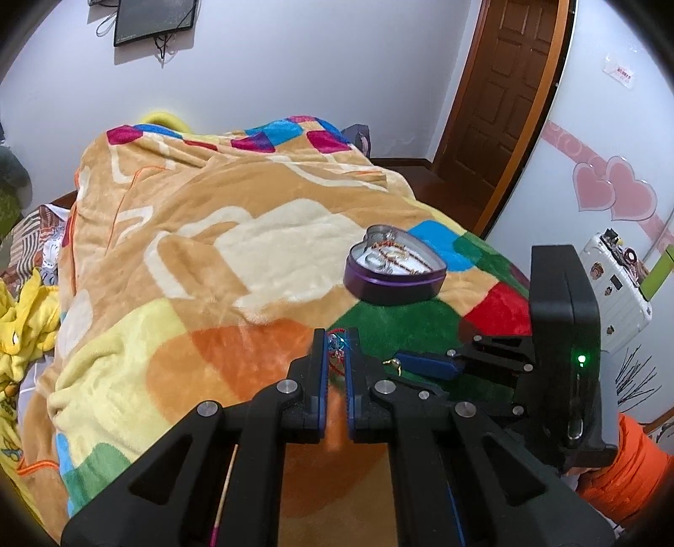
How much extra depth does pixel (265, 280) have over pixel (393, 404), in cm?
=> Approximately 17.5 cm
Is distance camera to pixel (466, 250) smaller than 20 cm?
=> No
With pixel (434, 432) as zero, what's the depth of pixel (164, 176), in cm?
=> Approximately 32.5 cm
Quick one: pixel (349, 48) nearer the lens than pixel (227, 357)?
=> No
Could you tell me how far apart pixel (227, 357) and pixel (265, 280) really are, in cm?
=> Approximately 10.0 cm
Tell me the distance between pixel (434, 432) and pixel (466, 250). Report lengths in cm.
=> Approximately 32.4 cm
